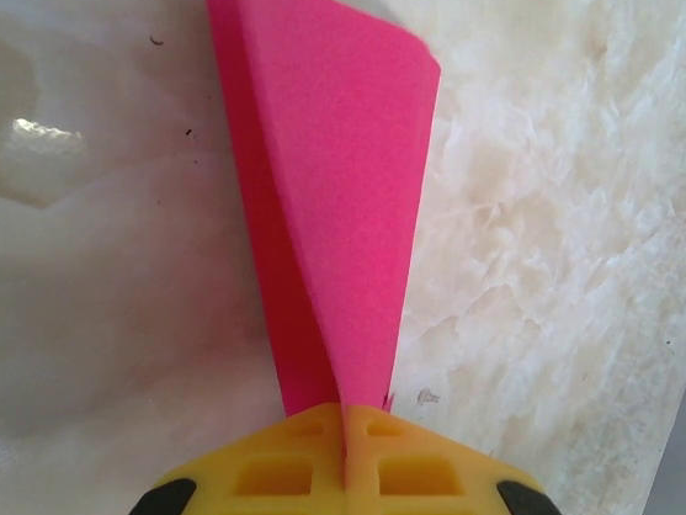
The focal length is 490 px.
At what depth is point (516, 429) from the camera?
236 mm

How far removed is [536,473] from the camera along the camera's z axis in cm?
27.0

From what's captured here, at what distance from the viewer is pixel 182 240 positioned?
0.331 feet

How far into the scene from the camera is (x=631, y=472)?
41.6 centimetres

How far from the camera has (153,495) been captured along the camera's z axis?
0.199 ft

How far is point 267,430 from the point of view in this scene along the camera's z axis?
0.079 m

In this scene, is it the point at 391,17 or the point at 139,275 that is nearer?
the point at 139,275

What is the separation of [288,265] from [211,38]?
5.1 cm

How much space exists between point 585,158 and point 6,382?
8.52 inches

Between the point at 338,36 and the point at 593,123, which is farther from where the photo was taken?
the point at 593,123

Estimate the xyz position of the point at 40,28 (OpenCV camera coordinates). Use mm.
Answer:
(-48, -36, 76)

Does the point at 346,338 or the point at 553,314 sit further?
the point at 553,314

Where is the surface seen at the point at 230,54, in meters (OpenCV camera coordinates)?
(-0.022, -0.040, 0.095)

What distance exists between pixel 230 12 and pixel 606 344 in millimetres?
282

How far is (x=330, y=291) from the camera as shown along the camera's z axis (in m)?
0.124

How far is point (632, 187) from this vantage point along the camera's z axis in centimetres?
25.2

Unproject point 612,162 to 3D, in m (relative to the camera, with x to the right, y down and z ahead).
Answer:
(0.128, -0.045, 0.228)

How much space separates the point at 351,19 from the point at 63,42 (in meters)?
0.061

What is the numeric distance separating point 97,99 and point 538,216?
166 millimetres

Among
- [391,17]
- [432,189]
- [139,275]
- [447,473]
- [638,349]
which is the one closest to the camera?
[447,473]

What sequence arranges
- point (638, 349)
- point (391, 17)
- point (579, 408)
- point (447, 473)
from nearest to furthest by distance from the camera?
point (447, 473), point (391, 17), point (579, 408), point (638, 349)

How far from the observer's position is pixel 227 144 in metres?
0.102
